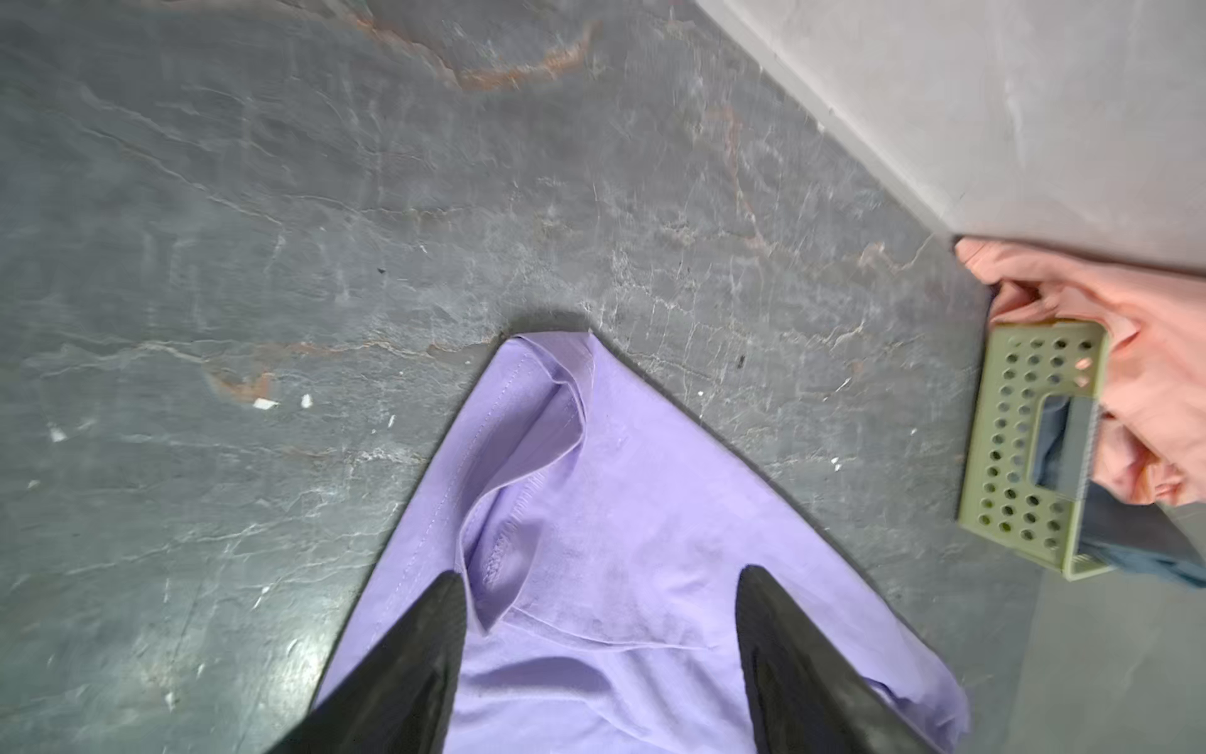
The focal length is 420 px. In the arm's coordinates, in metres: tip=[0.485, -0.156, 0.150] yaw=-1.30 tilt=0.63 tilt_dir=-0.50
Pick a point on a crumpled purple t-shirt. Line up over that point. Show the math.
Crumpled purple t-shirt: pixel (607, 496)
Going straight down, the gripper lands at: (479, 463)
Error right in the image ≈ 0.072 m
Error up in the image ≈ -0.027 m
Image right, in the arm's axes = (cos(yaw), sin(yaw)) = (cos(-1.30), sin(-1.30)) = (0.267, -0.964)
Image up, in the arm's axes = (-sin(yaw), cos(yaw)) = (0.964, 0.267)
Move = error right · image right + error up · image up = 0.072 · (0.267, -0.964) + (-0.027) · (0.964, 0.267) = (-0.007, -0.077) m
New position = tip + move = (0.485, -0.156) + (-0.007, -0.077) = (0.478, -0.233) m
Distance to move = √((-0.007)² + (-0.077)²) = 0.077 m
Lined up before moving (within 0.02 m)? 0.077 ≥ 0.02, so no
